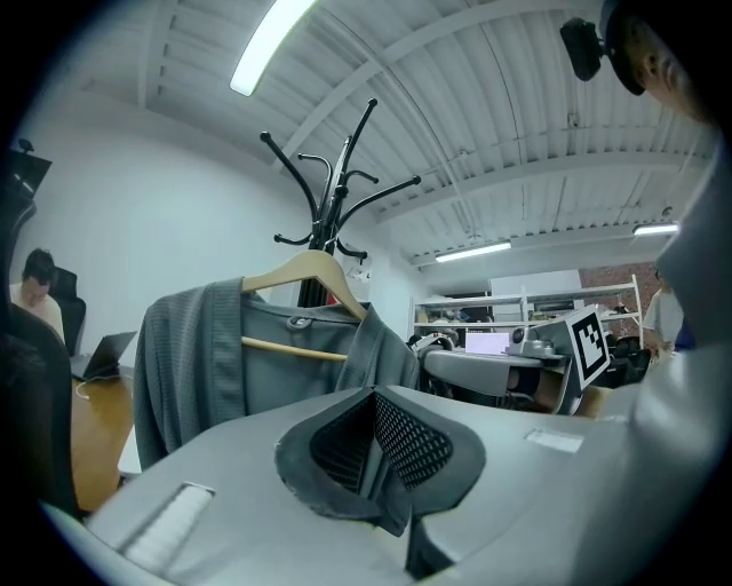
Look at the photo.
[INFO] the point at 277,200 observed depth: 5 feet
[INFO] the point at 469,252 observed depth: 8 feet
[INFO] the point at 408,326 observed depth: 10 feet
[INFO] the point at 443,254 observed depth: 9 feet
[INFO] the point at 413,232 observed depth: 9 feet
